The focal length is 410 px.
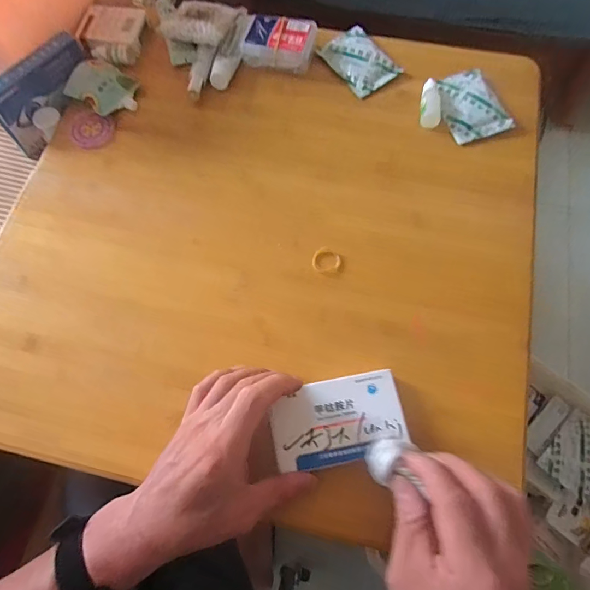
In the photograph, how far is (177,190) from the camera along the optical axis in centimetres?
46.9

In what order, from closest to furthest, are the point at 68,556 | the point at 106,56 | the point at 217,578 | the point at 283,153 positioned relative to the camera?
the point at 68,556
the point at 217,578
the point at 283,153
the point at 106,56

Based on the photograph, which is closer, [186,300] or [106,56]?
[186,300]

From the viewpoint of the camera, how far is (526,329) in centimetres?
39.8

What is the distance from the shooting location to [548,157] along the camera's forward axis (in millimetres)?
1183

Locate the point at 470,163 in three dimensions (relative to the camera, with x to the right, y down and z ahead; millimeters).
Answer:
(198, -147, 480)

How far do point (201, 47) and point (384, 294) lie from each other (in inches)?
15.59

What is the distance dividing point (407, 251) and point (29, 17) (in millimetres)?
510

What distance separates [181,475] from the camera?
0.288 m

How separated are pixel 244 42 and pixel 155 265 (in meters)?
0.307

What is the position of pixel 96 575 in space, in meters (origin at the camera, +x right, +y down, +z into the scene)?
(-0.135, 0.192, 0.266)

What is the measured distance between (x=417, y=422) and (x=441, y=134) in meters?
0.335

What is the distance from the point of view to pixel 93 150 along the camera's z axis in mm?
494

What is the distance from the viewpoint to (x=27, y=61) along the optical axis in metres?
0.494

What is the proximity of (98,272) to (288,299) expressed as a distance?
0.665 feet

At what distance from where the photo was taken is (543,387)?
55.3 cm

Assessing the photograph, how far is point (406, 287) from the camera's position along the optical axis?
0.424m

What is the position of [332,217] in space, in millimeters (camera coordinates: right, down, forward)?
(41, -83, 458)

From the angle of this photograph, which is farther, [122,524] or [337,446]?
[337,446]

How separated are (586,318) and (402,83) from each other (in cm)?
106.7

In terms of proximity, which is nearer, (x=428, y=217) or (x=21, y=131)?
(x=428, y=217)

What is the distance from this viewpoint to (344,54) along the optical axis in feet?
1.778

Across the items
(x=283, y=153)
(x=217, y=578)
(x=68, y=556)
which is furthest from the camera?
(x=283, y=153)
